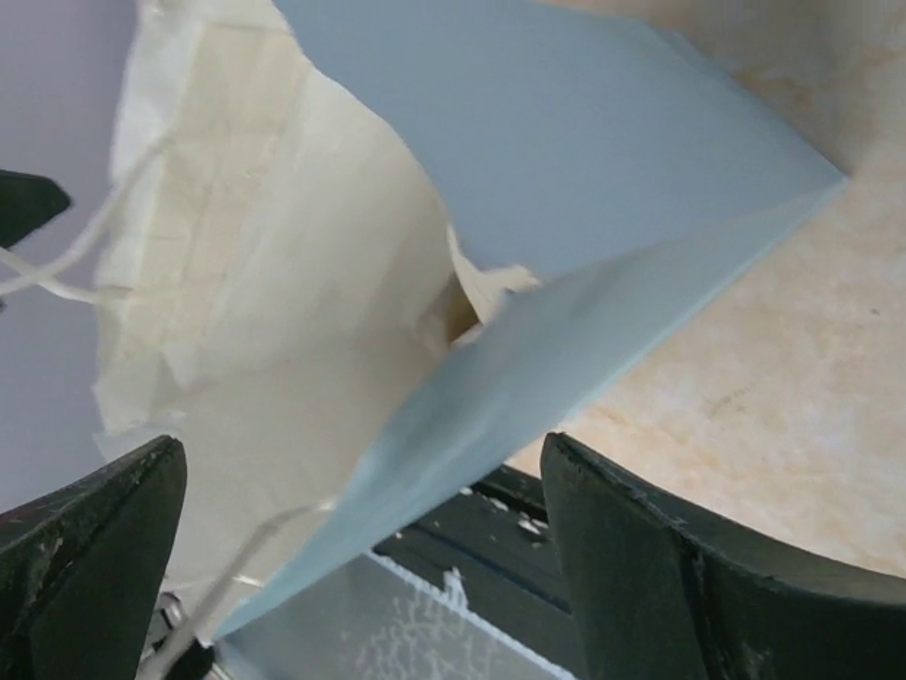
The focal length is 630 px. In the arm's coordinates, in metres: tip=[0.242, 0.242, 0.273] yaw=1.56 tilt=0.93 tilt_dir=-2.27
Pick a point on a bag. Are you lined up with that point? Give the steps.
Bag: pixel (269, 364)
Spot straight below the gripper: (736, 280)
Error right in the picture ≈ -0.174 m
Error up in the picture ≈ -0.050 m
Picture right, in the arm's axes = (cos(yaw), sin(yaw)) = (cos(1.56), sin(1.56)) = (0.011, 1.000)
Picture up, in the arm's axes = (-sin(yaw), cos(yaw)) = (-1.000, 0.011)
Move = error right × picture right + error up × picture up = -0.174 × (0.011, 1.000) + (-0.050) × (-1.000, 0.011) = (0.048, -0.175) m
New position = tip + move = (0.242, 0.242) + (0.048, -0.175) = (0.290, 0.067) m
Distance to move = √(0.048² + (-0.175)²) = 0.181 m
Lined up (within 0.02 m)? 0.181 ≥ 0.02, so no
